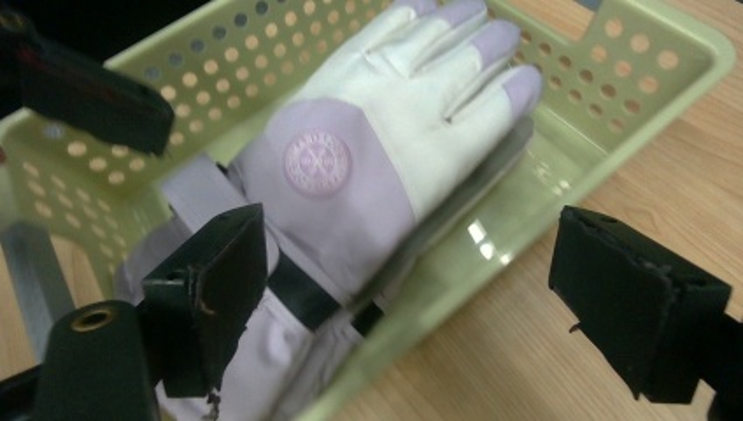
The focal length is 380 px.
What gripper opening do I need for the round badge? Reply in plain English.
About 28 millimetres, judging by the image.
